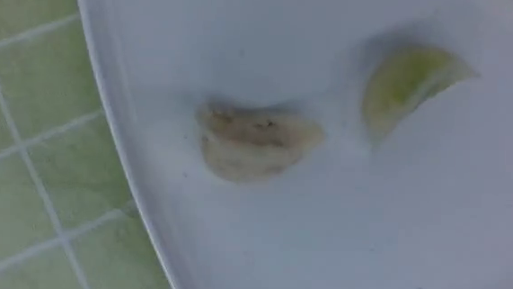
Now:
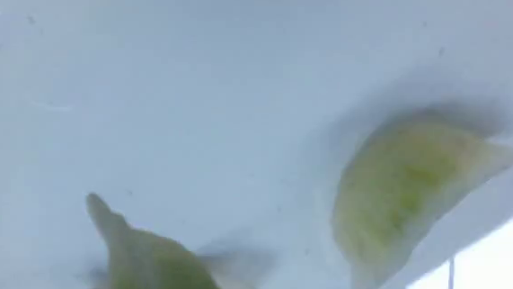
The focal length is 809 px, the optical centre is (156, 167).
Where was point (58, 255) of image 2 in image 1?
[195, 79]
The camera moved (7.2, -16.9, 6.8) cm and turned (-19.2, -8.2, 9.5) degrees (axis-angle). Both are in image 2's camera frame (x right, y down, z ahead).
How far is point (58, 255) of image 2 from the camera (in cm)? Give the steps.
Match in image 1: (195, 79)
Lens distortion: small
Without the rotation = (195, 79) rotated by (19.2, 8.2, -9.5) degrees = (282, -237)
Shift in y = -237 − 255 = -492 px
Pixels from centre = -237 − 167 = -404 px
Depth = (focal length × move down − pixels from centre × move ahead) / shift = (809 × (-16.9) − (-404) × 6.8) / (-492) = (-13672.1 − (-2747.2)) / (-492) = -10924.9 / (-492) = 22.2 cm
